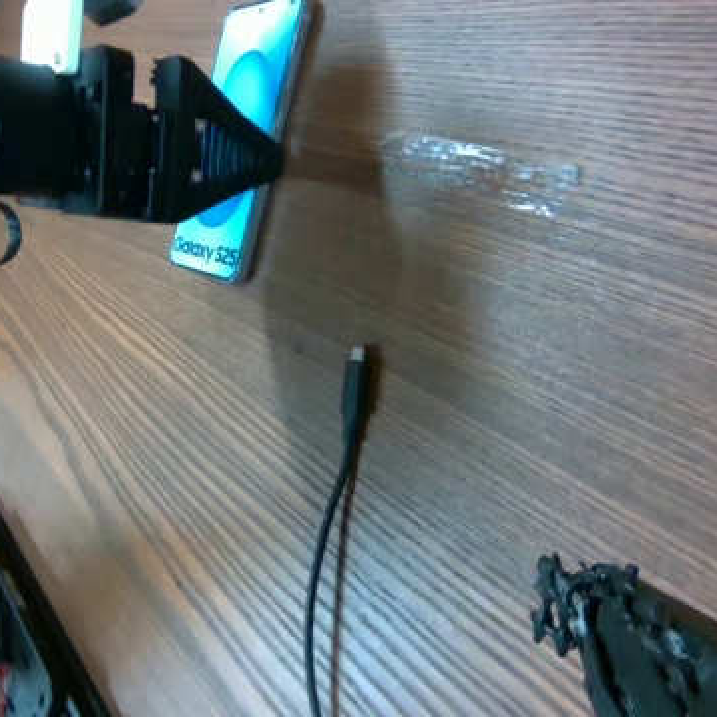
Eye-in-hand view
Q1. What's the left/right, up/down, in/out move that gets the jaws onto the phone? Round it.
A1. 0 cm to the left, then 9 cm up, then 30 cm forward

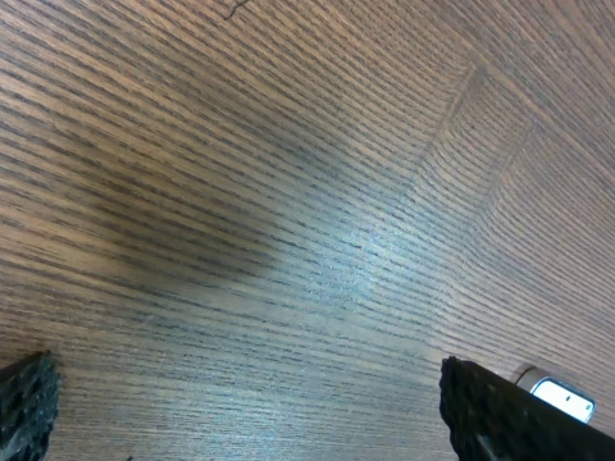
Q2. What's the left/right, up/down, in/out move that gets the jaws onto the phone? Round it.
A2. 14 cm to the right, then 8 cm down, then 7 cm forward

